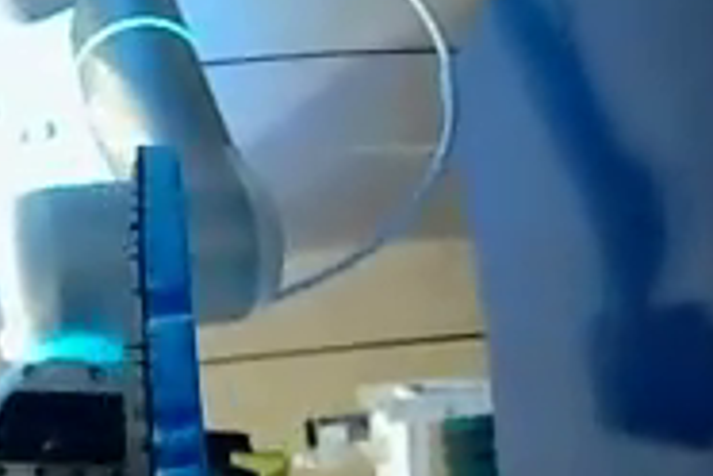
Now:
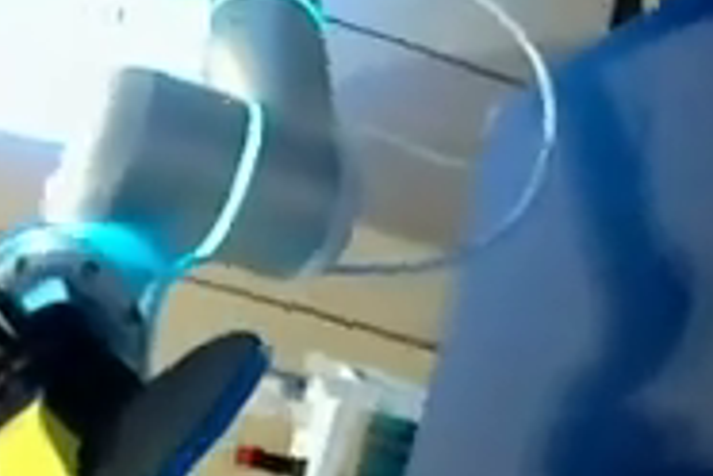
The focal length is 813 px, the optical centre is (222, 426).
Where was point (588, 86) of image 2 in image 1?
[518, 0]
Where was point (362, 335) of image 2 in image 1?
[404, 351]
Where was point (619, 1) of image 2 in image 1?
out of view
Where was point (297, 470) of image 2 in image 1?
out of view
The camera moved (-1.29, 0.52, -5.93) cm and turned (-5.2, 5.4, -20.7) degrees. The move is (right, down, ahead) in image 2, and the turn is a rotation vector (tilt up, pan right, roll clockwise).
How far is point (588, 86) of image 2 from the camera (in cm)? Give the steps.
Match in image 1: (518, 0)
Lens distortion: too large to triangulate
Estimated depth ≈ 72.6 cm
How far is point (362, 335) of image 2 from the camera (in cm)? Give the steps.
Match in image 1: (404, 351)
Lens distortion: small
Corrected for the turn = (404, 351) rotated by (5.2, -5.4, 20.7) degrees = (355, 335)
Shift in x = 355 - 362 = -7 px, too small to triangulate
Estimated depth ≈ 228.5 cm
